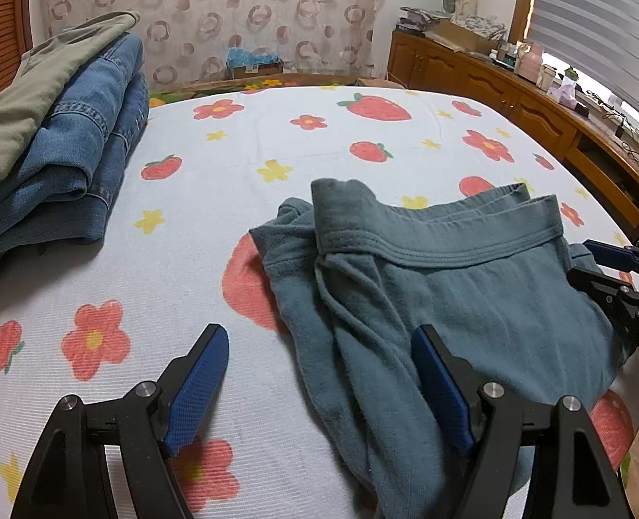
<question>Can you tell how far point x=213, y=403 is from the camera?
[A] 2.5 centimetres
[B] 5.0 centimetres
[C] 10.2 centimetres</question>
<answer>C</answer>
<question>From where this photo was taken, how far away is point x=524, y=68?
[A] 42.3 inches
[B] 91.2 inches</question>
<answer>A</answer>
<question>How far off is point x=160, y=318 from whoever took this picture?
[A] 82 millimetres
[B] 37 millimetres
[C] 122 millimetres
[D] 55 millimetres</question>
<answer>C</answer>
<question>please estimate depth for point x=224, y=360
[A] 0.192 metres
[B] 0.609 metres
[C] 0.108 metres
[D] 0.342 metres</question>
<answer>C</answer>
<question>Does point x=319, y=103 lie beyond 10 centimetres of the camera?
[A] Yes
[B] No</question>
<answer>A</answer>
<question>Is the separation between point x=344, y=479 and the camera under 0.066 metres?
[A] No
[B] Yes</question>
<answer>A</answer>
